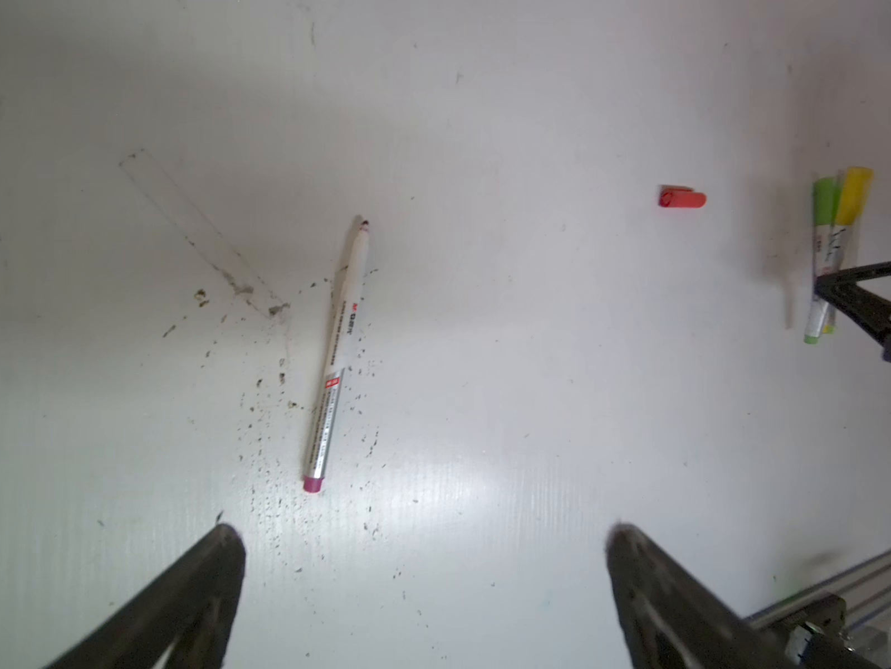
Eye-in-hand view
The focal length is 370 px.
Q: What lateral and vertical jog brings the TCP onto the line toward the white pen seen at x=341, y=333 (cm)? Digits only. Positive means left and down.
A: (4.3, -0.1)
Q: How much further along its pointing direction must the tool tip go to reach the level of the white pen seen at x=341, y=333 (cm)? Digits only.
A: 11.4
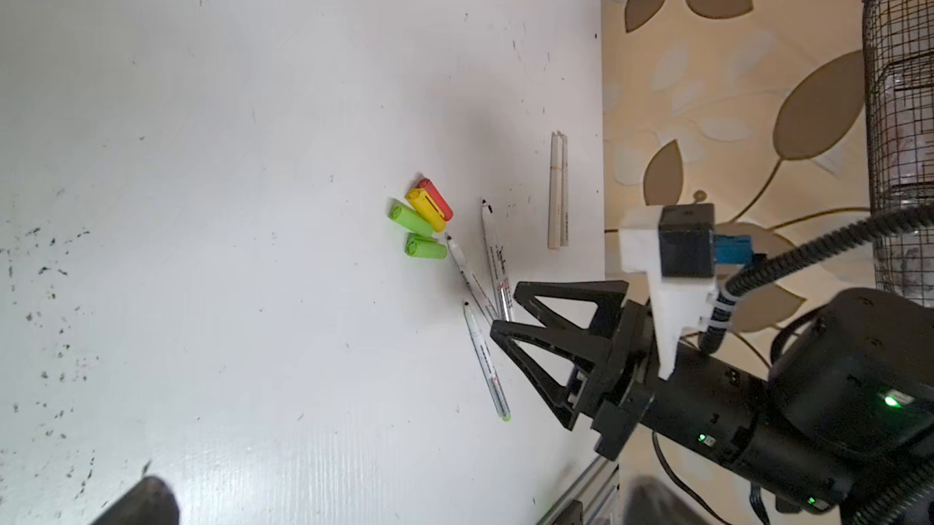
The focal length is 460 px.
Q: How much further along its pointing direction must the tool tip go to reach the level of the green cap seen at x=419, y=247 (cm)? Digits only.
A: 23.7
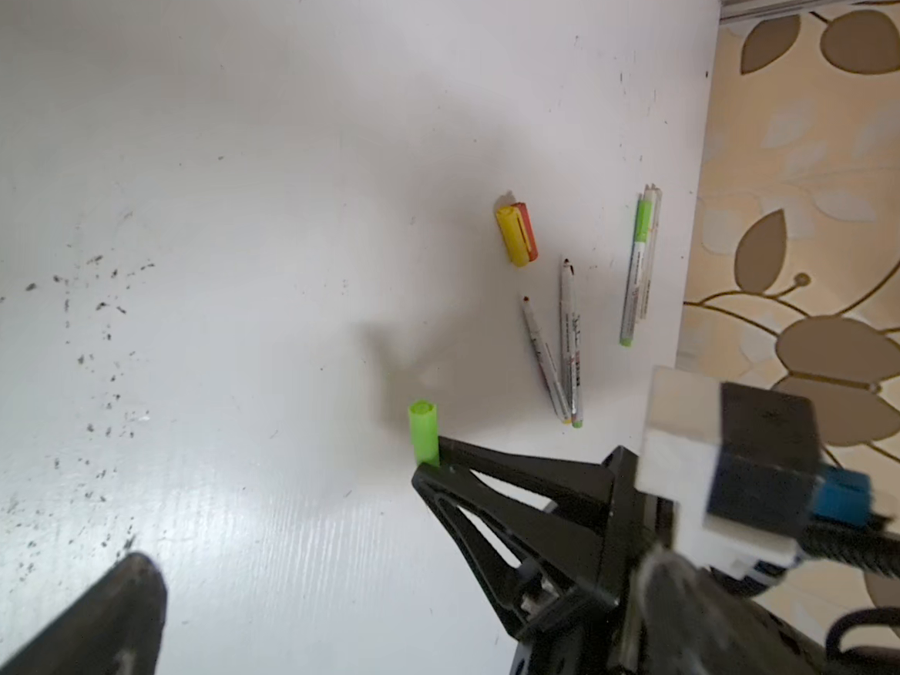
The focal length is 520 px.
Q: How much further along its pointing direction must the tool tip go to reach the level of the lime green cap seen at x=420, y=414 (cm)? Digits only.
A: 11.5
